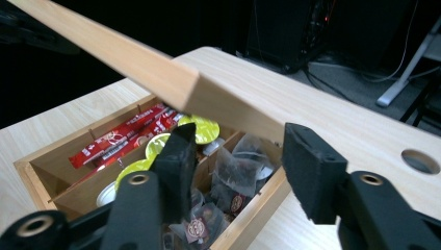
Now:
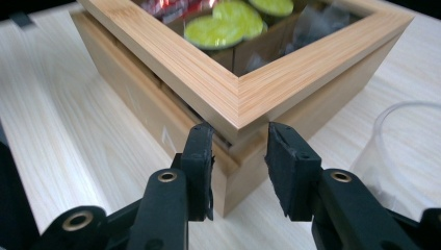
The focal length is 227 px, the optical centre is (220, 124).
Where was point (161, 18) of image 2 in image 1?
[101, 157]
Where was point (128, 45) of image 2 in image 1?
hidden
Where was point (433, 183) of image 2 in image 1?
out of view
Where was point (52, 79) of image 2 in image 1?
out of view
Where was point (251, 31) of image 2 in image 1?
hidden
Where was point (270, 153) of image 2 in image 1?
on the gripper
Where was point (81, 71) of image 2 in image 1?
[29, 198]
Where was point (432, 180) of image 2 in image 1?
out of view
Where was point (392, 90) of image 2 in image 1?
hidden
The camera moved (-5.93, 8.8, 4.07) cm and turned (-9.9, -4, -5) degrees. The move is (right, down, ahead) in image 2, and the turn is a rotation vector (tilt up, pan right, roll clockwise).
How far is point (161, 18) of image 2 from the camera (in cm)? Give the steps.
Same point in image 1: (101, 157)
Lens distortion: small
With the camera's turn undone = (101, 157) rotated by (9.9, 4, 5) degrees = (121, 108)
Parallax in y = 108 − 18 = 90 px
Pixels from centre = 108 − 124 = -16 px
Depth = (focal length × move down − pixels from centre × move ahead) / parallax = (227 × 8.8 − (-16) × 4.07) / 90 = (1997.6 − (-65.12)) / 90 = 2062.72 / 90 = 22.9 cm
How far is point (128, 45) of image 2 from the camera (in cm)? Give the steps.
Same point in image 1: hidden, so can't triangulate
Estimated depth ≈ 15.6 cm
